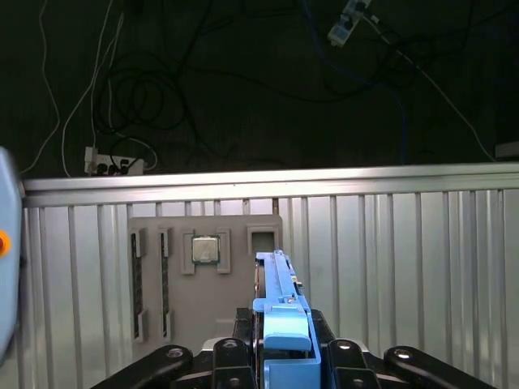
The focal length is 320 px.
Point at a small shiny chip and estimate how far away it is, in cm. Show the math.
Pixel: (206, 246)
Edges: (192, 250), (219, 250)
Size in the image = 219 − 192 = 27 px
Physical size ≈ 3.5 cm
Depth = focal length × physical size ÷ size in the image = 320 × 3.5 ÷ 27 = 41.5 cm
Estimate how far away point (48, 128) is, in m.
1.25
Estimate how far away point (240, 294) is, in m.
0.43
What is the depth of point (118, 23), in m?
1.24
